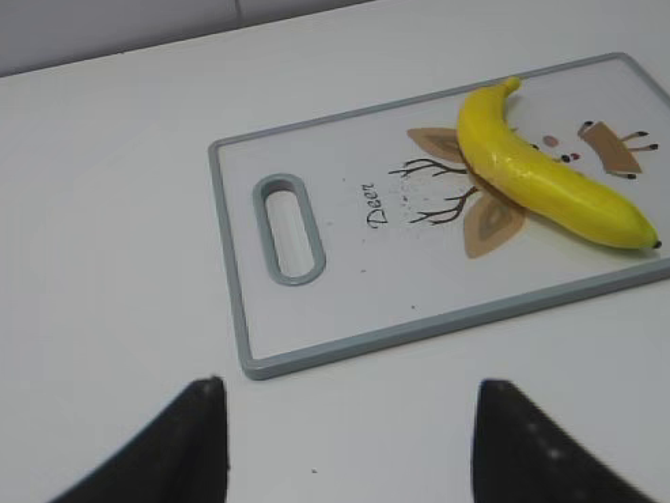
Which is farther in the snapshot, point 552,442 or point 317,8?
point 317,8

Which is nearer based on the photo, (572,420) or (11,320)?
(572,420)

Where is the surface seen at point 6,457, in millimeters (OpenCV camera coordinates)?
(-187, 117, 385)

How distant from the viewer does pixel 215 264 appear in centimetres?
46.8

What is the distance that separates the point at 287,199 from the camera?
1.652 ft

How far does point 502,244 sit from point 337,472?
19.0cm

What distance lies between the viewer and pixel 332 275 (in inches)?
17.64

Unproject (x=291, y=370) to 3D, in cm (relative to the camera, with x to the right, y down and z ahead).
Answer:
(-2.6, 7.2, 40.6)

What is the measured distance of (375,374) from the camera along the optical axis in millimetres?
402

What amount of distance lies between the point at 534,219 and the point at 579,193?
4.3 cm

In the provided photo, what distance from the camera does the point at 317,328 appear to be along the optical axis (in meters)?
0.419

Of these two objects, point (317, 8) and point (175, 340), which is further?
point (317, 8)

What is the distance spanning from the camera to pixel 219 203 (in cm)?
50.4

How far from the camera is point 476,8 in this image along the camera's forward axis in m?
0.661

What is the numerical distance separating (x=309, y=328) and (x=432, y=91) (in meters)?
0.264

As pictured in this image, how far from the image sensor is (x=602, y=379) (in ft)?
1.261

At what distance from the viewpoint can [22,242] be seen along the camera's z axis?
500mm

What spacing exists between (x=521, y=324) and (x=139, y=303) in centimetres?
25.0

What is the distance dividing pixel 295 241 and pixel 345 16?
30.6 cm

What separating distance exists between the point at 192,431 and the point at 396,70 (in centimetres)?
54.7

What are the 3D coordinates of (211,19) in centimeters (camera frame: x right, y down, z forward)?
(-12.4, -23.3, 67.5)

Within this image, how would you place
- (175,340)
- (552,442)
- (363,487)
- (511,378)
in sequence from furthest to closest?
(175,340), (511,378), (363,487), (552,442)

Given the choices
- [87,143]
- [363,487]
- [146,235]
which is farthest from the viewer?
[87,143]
